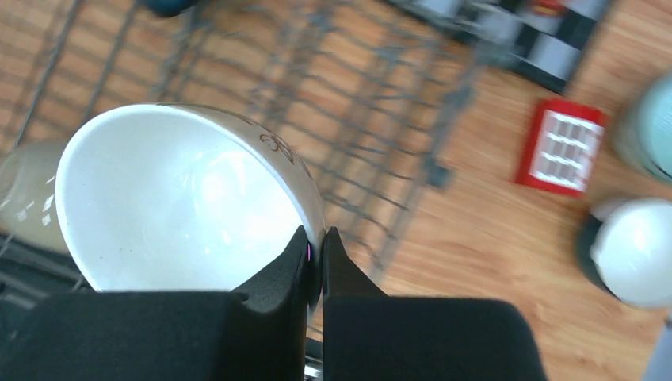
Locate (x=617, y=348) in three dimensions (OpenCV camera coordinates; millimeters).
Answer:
(353, 198, 419)

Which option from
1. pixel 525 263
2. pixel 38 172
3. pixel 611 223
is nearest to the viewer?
pixel 38 172

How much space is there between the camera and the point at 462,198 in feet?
1.319

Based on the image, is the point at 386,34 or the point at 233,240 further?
the point at 386,34

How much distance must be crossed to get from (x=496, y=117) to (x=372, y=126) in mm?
146

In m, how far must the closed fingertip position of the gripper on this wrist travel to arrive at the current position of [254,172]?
0.047

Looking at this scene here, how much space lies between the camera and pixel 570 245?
0.409m

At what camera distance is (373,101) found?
39.1 centimetres

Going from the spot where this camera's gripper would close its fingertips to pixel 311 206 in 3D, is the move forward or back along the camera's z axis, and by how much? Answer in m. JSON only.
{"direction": "back", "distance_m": 0.022}

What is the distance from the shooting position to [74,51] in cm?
38.0

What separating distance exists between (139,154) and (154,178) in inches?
0.62

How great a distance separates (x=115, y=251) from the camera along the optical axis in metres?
0.155

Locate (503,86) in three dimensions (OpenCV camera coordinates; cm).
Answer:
(19.8, -11.9, 39.4)

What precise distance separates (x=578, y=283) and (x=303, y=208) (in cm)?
44.1

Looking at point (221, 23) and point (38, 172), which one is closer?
point (38, 172)

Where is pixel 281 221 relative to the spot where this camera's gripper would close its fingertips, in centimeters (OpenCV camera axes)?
(-2.0, -0.3, 2.3)

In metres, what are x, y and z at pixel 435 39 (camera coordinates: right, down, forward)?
(0.117, -0.169, 0.386)

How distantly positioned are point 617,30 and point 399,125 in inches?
10.92

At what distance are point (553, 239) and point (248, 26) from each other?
0.436 m

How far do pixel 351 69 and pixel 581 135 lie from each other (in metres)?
0.261

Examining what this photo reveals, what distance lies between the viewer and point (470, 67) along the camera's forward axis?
0.391 m

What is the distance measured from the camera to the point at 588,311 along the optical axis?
0.415m

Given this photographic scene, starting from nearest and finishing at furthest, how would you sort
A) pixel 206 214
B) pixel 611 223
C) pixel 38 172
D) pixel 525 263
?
1. pixel 206 214
2. pixel 38 172
3. pixel 611 223
4. pixel 525 263

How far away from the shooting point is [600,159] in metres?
0.402

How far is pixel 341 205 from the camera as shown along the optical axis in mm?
398

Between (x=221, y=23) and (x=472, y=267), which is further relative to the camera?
(x=472, y=267)

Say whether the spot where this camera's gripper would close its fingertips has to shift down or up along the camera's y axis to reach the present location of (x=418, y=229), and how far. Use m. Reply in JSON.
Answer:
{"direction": "down", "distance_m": 0.029}
